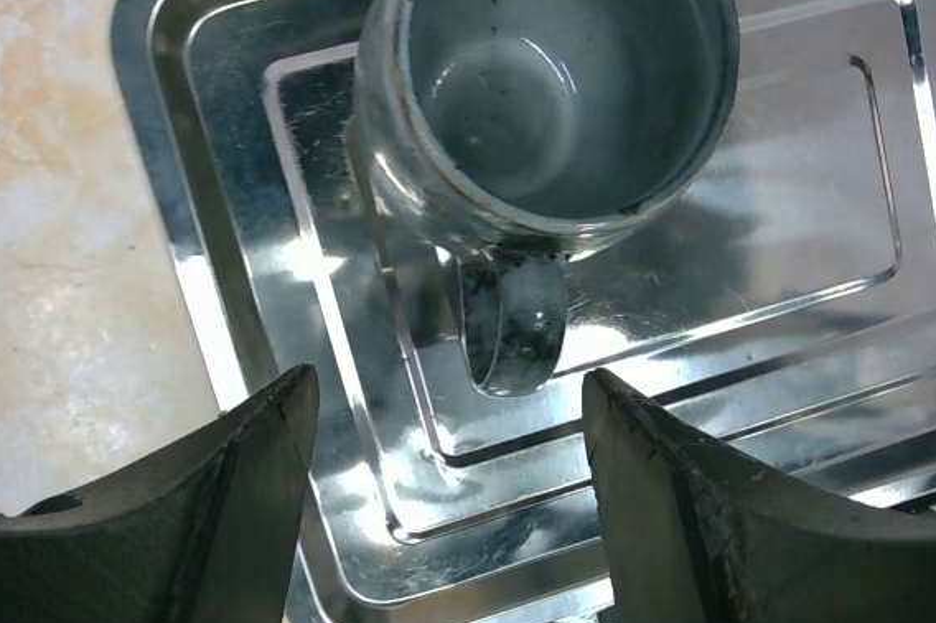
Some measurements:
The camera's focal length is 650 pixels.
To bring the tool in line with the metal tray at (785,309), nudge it right.
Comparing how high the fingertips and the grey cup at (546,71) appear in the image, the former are lower.
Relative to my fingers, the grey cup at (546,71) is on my right.
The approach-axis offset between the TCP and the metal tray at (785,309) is 8 centimeters.
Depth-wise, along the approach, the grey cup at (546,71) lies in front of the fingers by 12 centimeters.
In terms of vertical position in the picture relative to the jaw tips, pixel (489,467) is further down.
